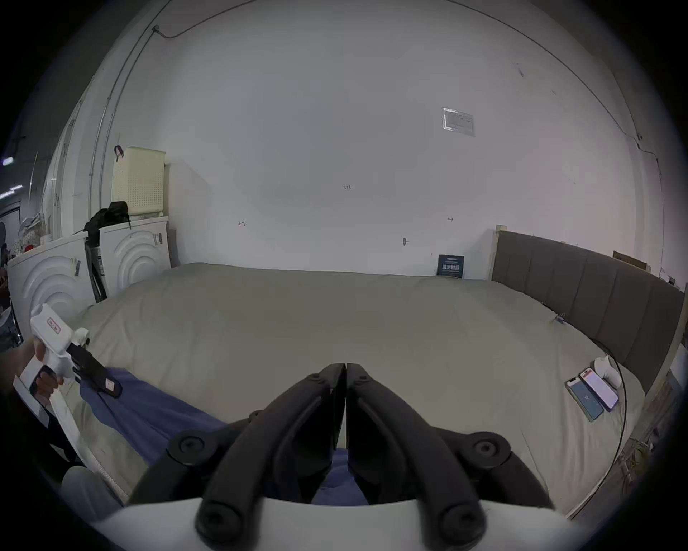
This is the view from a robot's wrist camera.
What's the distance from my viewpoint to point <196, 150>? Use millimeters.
about 988 mm
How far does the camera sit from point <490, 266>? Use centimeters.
about 107.2 cm
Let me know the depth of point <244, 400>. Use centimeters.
about 28.2 cm
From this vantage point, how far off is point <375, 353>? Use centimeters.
about 43.8 cm
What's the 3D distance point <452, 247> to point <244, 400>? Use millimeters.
about 1230 mm
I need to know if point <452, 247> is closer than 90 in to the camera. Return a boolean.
true
